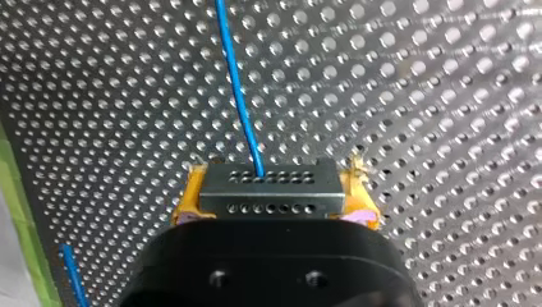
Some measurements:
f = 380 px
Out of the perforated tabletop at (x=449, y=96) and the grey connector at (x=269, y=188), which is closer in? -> the grey connector
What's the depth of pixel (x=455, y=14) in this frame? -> 9.5 inches
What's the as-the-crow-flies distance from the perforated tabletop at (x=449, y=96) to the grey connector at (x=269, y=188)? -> 7.7 inches
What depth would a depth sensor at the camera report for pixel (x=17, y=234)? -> 19.8 inches
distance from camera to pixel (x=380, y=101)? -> 10.9 inches
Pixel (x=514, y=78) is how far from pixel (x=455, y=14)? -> 2.2 inches
